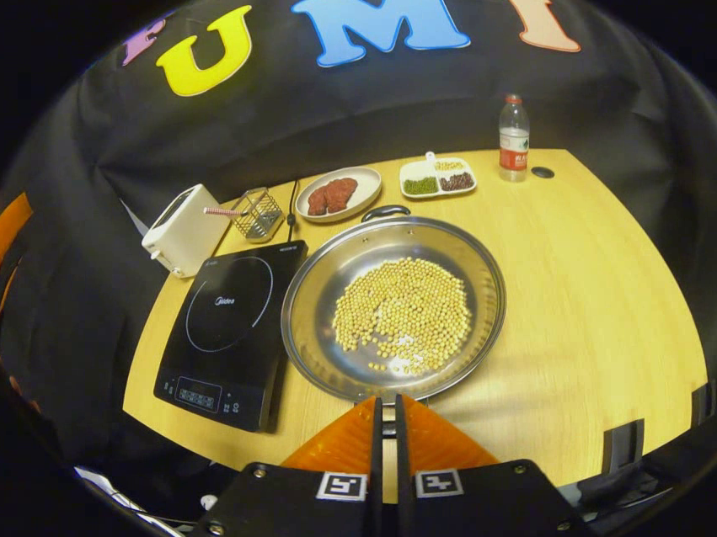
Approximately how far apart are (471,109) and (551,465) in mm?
766

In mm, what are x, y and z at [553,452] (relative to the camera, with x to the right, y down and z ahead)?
(207, 224, 164)

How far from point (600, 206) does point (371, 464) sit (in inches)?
23.89

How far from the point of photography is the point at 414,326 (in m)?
0.313

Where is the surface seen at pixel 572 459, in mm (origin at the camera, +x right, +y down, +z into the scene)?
(230, 235, 146)

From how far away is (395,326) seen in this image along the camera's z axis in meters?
0.321

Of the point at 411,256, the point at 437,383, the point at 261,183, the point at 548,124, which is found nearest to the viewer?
the point at 437,383

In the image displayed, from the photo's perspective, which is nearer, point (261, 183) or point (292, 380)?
point (292, 380)

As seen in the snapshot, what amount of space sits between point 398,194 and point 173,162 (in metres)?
0.698

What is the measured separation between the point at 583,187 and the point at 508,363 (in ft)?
1.588

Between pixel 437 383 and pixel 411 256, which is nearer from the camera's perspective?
pixel 437 383

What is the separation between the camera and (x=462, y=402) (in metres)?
0.249

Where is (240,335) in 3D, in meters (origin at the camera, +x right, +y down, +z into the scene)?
(-0.173, 0.106, 0.354)

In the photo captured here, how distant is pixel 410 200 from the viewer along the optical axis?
1.737ft

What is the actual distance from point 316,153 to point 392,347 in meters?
0.596

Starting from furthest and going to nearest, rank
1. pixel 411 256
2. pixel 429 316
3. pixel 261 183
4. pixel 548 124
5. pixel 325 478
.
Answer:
pixel 261 183 → pixel 548 124 → pixel 411 256 → pixel 429 316 → pixel 325 478

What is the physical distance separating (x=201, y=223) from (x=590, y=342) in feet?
2.564

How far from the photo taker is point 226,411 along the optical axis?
276mm

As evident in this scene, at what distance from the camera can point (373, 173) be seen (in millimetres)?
602

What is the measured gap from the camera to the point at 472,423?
227 mm

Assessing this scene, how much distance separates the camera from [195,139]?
0.582 metres

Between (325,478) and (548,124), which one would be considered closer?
(325,478)

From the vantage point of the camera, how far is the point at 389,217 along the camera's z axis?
1.223 feet
